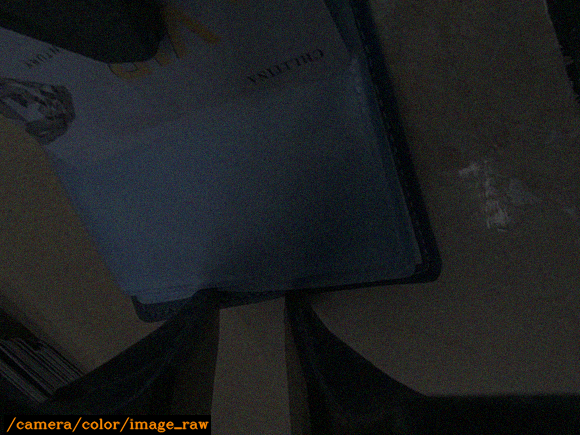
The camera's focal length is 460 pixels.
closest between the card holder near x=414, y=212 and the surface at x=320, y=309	the card holder near x=414, y=212
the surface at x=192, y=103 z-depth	10.8 centimetres
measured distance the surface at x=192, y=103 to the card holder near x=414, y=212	6.0 centimetres
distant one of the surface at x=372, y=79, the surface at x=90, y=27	the surface at x=372, y=79
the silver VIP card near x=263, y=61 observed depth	9.7 centimetres
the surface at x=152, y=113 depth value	11.1 centimetres
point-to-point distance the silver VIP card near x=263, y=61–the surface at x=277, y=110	1.2 centimetres
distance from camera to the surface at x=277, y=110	10.6 centimetres
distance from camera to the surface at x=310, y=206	11.6 centimetres
